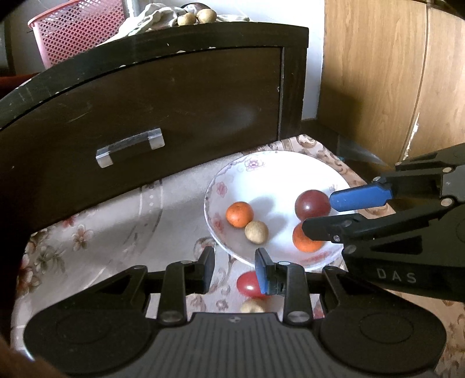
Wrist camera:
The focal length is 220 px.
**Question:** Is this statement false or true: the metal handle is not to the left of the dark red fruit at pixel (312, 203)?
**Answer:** False.

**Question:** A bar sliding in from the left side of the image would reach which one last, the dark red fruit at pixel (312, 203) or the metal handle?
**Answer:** The dark red fruit.

